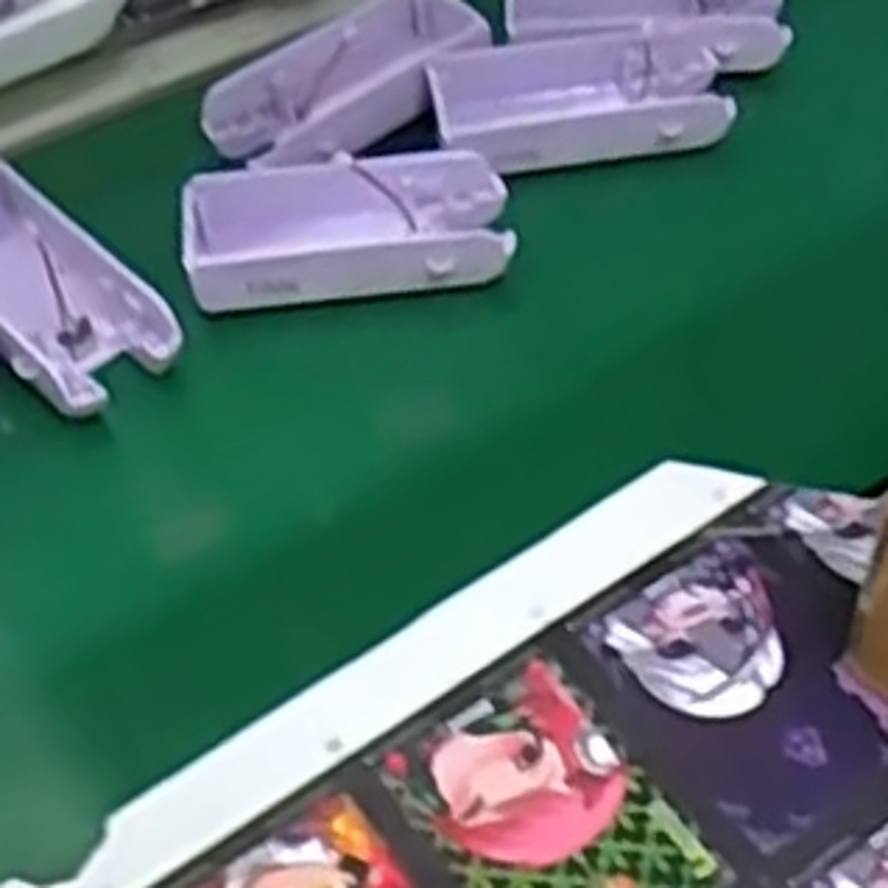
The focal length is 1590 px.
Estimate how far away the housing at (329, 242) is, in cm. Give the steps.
Edge pixels: (181, 246), (502, 210)
Actual size ≈ 11.3 cm
Size in pixels = √((502 − 181)² + (246 − 210)²) = 323 px
Distance = focal length × actual size / size in pixels = 1590 × 11.3 / 323 = 55.6 cm
